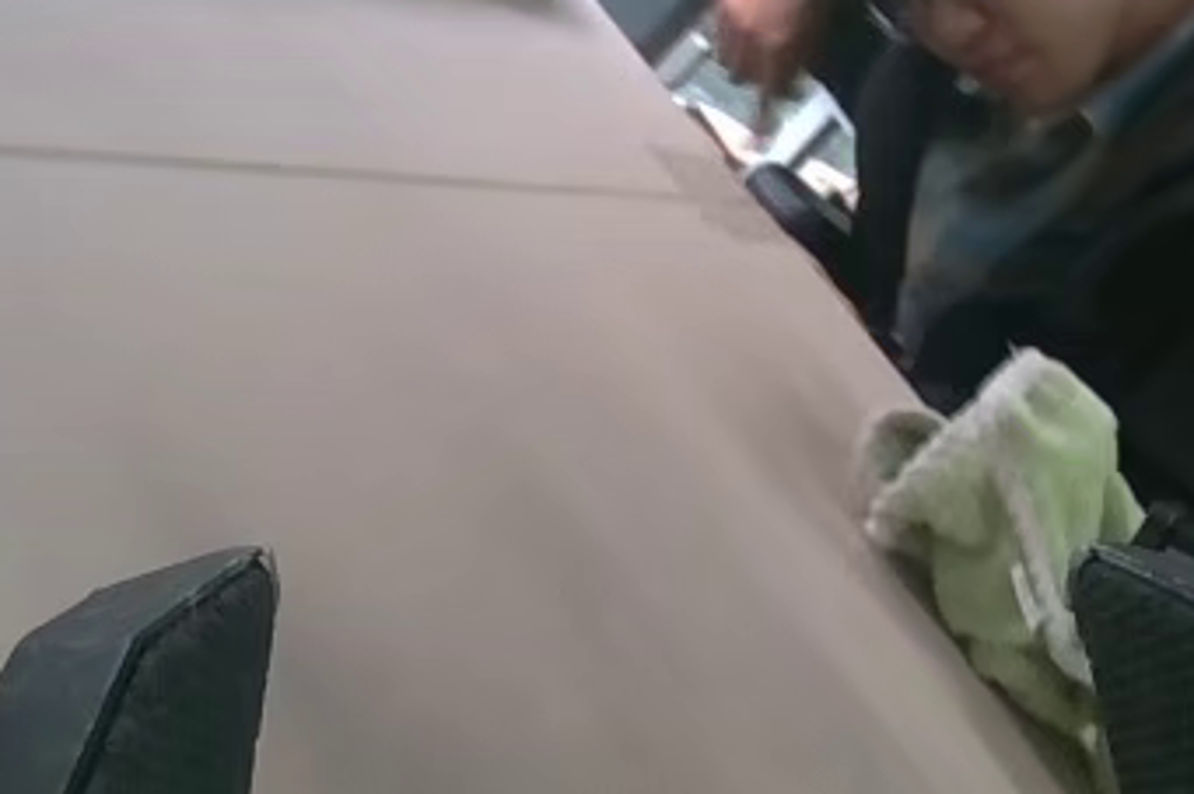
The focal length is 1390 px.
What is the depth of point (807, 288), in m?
0.832
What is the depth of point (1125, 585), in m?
0.097
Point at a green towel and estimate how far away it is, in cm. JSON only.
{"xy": [999, 491], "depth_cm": 48.3}
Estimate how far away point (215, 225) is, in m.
0.324
